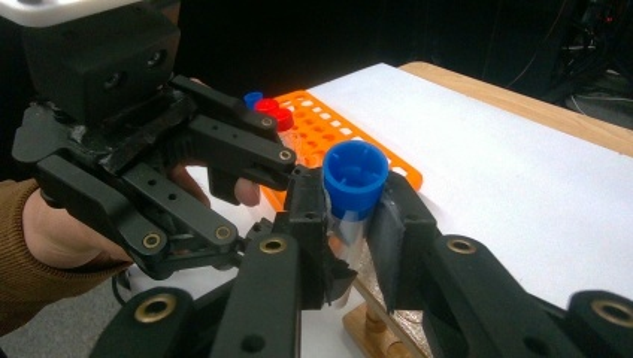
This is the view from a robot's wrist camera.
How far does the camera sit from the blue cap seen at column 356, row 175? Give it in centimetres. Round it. 8
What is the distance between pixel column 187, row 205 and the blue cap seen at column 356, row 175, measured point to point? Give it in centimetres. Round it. 7
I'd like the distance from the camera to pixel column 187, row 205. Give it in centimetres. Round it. 11
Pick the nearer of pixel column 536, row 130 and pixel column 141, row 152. pixel column 141, row 152
